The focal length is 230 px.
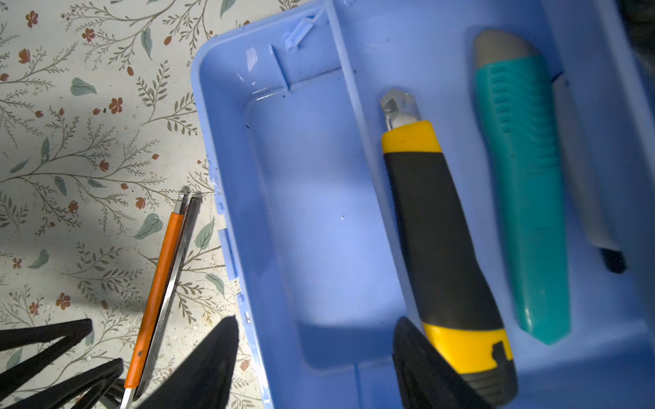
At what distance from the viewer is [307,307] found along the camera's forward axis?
0.694 feet

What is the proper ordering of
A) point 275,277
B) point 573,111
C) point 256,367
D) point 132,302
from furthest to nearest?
1. point 132,302
2. point 275,277
3. point 256,367
4. point 573,111

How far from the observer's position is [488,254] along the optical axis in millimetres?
128

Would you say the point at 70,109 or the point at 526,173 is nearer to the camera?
the point at 526,173

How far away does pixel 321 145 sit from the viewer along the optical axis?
8.44 inches

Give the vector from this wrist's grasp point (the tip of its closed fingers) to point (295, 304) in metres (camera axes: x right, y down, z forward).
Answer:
(-0.017, 0.040, 0.118)

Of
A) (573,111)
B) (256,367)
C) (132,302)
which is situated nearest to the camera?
(573,111)

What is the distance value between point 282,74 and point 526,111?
0.167m

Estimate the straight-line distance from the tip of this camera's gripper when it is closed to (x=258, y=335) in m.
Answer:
0.068

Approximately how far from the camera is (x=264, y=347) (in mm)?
150

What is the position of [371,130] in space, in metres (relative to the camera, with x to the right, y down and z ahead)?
(0.034, -0.039, 0.138)

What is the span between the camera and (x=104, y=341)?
236 millimetres

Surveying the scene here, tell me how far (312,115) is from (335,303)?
0.165 m

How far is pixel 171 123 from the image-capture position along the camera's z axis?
9.23 inches

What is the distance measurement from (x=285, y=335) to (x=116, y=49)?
321mm

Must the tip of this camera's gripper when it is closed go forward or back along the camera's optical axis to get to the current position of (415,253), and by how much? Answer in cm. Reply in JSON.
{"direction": "forward", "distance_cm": 2.5}

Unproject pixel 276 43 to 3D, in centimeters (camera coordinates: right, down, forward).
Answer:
(-2.8, -10.6, 16.5)

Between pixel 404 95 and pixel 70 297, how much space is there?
362 mm

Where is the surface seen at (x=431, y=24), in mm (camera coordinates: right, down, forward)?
(69, -97, 136)

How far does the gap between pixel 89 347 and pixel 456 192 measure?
363 mm

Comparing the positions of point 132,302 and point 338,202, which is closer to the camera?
point 338,202

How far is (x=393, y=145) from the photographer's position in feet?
0.416

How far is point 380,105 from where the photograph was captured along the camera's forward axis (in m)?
0.139

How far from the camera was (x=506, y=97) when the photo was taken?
0.389 feet

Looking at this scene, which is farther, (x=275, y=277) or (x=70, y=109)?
(x=70, y=109)

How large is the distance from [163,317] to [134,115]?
194mm

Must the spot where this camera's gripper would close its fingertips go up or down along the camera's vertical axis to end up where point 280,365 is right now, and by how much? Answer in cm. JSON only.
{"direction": "down", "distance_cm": 6.3}
